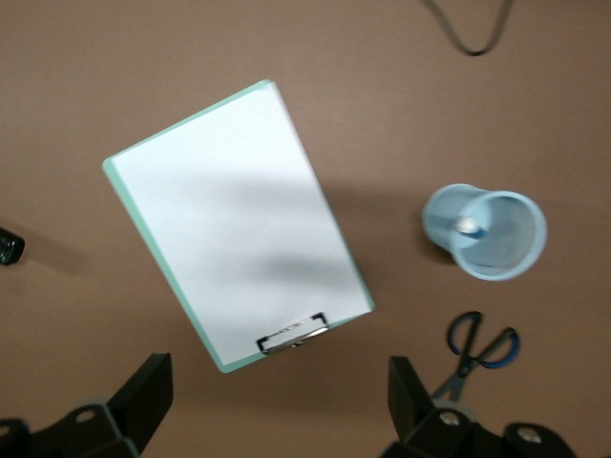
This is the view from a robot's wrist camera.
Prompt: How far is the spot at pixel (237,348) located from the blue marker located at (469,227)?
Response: 32.3 cm

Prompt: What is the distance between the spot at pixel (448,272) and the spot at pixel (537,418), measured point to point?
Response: 25.7 cm

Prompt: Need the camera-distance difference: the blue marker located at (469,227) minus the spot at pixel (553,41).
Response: -7.7 cm

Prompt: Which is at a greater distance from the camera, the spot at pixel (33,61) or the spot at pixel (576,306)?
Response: the spot at pixel (576,306)

